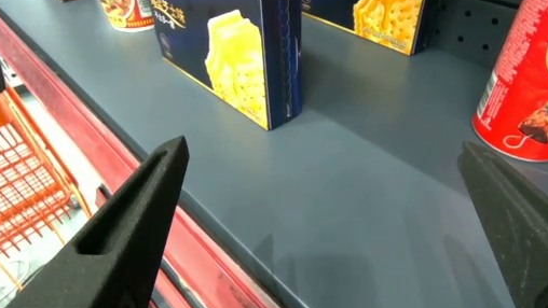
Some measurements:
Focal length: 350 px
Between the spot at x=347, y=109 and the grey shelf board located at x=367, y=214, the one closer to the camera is the grey shelf board located at x=367, y=214.
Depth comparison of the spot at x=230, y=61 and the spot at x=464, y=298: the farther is the spot at x=230, y=61.
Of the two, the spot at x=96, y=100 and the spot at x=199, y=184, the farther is the spot at x=96, y=100.
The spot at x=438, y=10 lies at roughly 35.3 cm from the camera.
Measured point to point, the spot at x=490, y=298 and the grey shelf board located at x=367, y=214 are 8.0 cm apart.
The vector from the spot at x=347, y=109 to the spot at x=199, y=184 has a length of 13.7 cm.
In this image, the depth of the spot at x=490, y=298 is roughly 17.8 cm.
